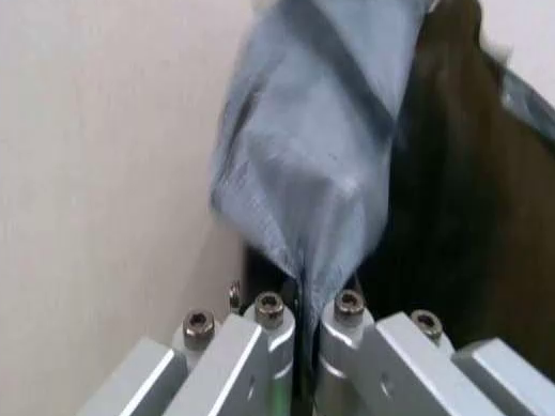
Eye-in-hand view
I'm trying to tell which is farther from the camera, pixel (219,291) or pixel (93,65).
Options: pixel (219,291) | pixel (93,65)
pixel (219,291)
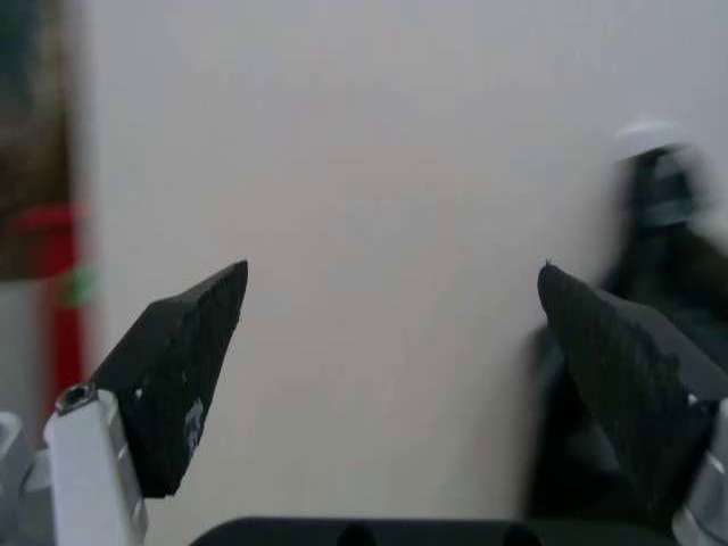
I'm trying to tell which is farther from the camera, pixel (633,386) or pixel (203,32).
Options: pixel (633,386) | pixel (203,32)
pixel (203,32)
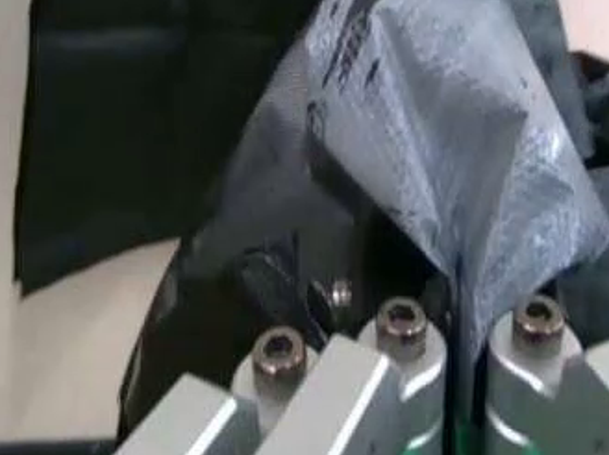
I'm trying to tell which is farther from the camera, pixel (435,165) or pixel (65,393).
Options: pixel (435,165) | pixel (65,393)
pixel (65,393)
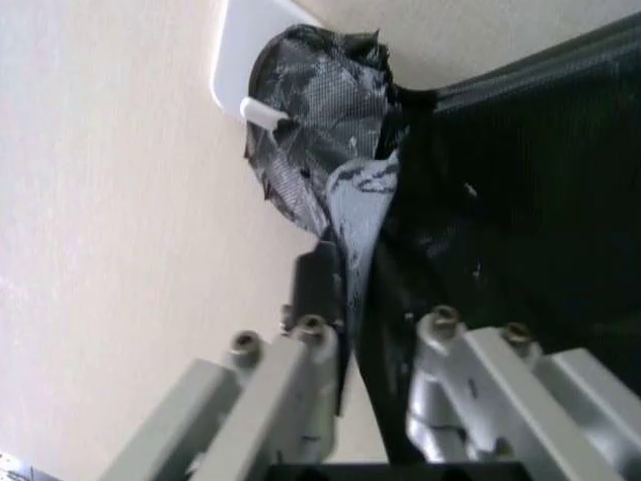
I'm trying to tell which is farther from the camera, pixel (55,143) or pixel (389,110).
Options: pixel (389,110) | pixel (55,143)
pixel (55,143)
